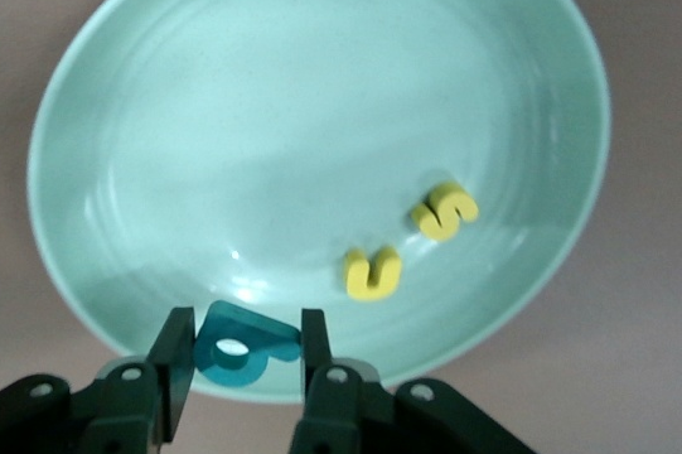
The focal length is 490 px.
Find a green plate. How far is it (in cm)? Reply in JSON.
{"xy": [291, 96], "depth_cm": 17.2}
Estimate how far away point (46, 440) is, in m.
0.102
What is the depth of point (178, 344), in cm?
13.6
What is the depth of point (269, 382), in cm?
21.7
